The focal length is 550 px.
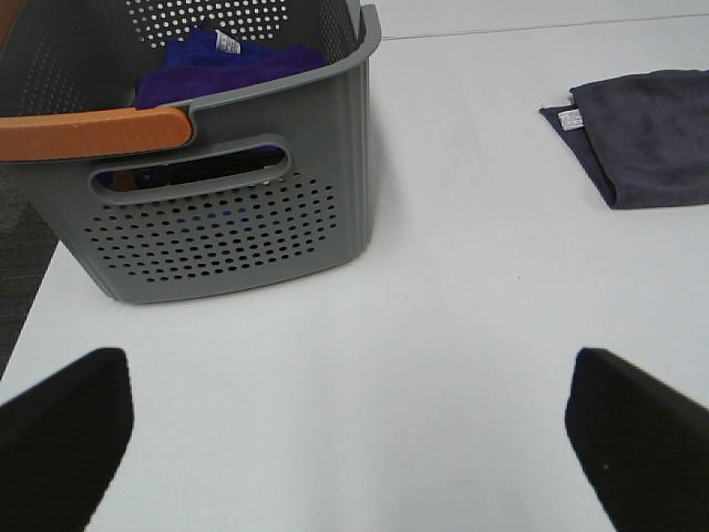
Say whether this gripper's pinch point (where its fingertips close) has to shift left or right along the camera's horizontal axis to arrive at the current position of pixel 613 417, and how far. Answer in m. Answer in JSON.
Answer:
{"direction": "right", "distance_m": 0.049}

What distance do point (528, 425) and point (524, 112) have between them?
0.307m

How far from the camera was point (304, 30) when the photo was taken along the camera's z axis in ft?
1.786

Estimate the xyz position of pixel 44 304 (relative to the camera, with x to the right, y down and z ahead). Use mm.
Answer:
(-237, 48, 425)

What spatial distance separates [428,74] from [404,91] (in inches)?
1.48

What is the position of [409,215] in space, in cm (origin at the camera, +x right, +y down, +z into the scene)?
(4.7, -2.2, 45.3)

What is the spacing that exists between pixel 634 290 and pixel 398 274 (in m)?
0.168

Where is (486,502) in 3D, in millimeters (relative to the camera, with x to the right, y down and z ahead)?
(76, 148, 312)

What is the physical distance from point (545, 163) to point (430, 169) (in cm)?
10.0

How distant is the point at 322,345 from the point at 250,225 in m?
0.098

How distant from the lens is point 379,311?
1.299 feet

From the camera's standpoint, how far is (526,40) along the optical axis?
0.604m

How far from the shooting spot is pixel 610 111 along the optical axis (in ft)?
1.624

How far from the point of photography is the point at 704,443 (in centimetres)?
8.1

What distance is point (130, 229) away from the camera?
1.122ft

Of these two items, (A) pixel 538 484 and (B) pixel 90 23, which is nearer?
(A) pixel 538 484

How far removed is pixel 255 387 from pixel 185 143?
17.0cm

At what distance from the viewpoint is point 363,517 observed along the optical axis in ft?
1.026

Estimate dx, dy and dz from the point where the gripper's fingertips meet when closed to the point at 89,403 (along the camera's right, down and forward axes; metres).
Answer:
(-0.049, -0.002, -0.019)

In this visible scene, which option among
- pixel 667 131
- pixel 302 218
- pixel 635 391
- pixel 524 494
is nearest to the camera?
pixel 635 391

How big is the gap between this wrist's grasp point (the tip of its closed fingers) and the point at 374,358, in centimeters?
25.7

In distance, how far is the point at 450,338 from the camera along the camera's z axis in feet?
1.242

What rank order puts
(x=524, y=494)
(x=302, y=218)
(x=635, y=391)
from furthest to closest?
(x=302, y=218) > (x=524, y=494) > (x=635, y=391)

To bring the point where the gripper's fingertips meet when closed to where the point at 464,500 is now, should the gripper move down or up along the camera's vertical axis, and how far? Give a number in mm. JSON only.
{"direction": "down", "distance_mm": 116}

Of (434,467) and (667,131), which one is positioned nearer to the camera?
(434,467)

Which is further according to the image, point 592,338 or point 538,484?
point 592,338

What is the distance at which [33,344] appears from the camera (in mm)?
403
